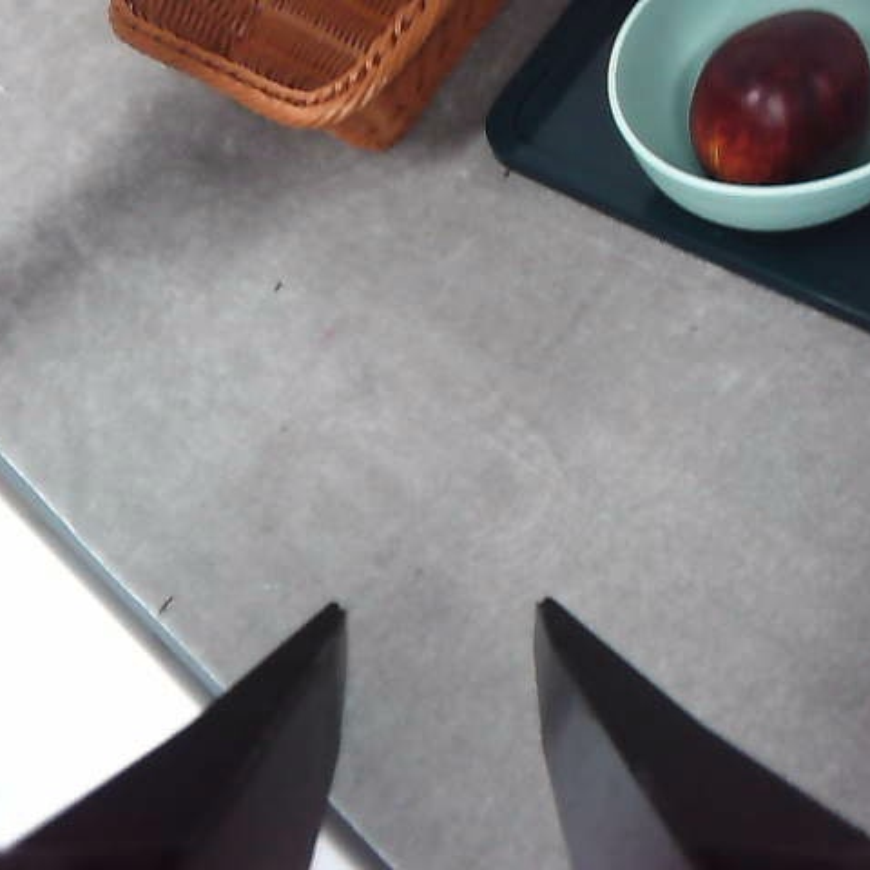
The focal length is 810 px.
Give me the side offset to the wicker basket @ (x=305, y=57), measured from the fingertips.
Left 7.0 cm
Give the up/down error between the gripper's forward axis and the wicker basket @ (x=305, y=57), measured in the wrist camera view.
Up 10.0 cm
